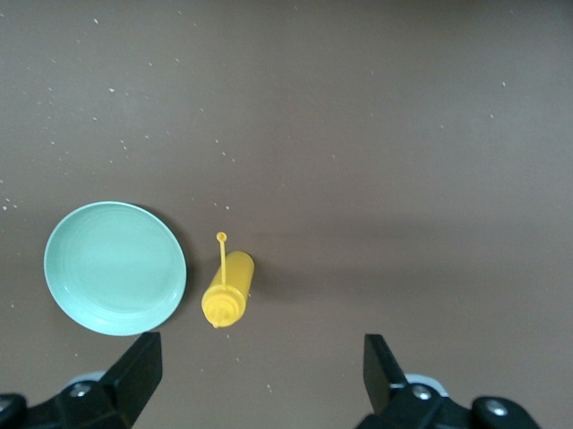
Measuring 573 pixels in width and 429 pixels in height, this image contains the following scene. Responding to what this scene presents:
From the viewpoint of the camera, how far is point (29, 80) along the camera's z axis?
0.464 meters

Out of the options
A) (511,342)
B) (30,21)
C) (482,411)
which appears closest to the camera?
(482,411)

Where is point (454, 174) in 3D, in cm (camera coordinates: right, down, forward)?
(24.2, -6.1, 50.4)

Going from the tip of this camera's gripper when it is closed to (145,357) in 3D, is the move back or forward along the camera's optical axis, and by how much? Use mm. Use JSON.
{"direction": "back", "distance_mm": 30}

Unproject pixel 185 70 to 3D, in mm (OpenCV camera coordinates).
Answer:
(-140, -199, 468)

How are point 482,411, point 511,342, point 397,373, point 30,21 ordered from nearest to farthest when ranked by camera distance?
point 482,411, point 397,373, point 30,21, point 511,342

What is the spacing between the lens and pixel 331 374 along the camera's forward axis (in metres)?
0.552

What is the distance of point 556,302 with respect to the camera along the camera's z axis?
0.544 m

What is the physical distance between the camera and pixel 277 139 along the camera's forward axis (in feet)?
1.600

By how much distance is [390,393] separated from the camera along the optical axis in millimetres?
112

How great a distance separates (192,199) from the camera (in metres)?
0.498

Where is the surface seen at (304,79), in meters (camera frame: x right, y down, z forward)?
(0.022, -0.189, 0.475)

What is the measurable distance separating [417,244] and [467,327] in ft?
0.541

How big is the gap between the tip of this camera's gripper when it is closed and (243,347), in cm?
40.7

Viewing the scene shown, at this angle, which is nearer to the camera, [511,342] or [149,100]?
[149,100]

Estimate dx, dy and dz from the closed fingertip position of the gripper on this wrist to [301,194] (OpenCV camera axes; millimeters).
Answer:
(29, -91, 337)

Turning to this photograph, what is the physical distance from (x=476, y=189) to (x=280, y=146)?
0.296 meters

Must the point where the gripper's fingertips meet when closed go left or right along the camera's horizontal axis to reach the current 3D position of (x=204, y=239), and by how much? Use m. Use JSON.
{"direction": "left", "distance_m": 0.113}

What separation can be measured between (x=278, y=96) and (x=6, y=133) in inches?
14.95

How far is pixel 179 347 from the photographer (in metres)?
0.537

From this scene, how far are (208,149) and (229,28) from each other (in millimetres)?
165

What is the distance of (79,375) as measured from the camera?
1.772ft

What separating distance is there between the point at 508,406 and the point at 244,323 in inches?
18.57

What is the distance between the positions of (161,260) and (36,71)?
306mm

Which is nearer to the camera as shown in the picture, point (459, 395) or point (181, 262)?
point (181, 262)

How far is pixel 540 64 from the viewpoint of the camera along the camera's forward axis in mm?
482
